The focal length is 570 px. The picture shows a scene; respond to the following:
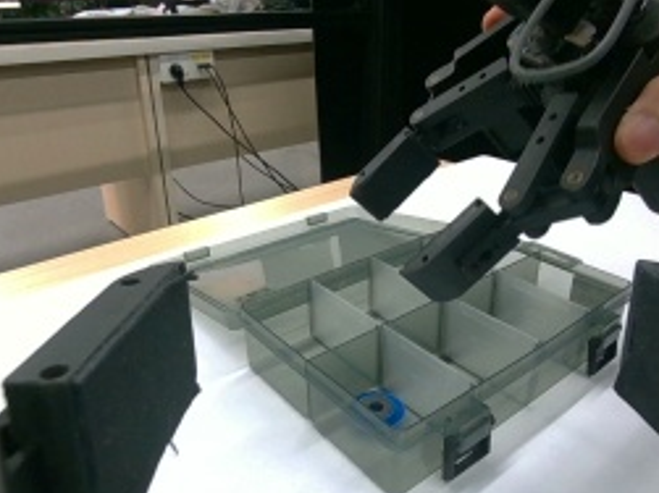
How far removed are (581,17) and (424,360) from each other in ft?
0.542

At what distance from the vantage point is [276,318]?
0.337 m

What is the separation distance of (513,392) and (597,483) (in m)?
0.054

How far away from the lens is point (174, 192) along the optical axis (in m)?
1.347

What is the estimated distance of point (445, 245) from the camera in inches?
7.80

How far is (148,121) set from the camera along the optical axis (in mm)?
1247

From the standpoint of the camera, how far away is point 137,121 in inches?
49.32

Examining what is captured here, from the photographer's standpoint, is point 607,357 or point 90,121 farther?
point 90,121

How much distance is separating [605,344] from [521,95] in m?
0.161

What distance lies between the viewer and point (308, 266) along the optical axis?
0.444m

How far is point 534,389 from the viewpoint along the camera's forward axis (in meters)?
0.294

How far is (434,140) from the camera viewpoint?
25.6cm

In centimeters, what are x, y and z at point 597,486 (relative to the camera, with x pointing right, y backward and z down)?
(12.0, -24.6, 10.7)

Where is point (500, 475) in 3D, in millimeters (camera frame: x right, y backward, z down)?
(78, -254, 105)

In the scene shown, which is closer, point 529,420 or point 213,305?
point 529,420

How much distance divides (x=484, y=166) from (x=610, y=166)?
548 mm
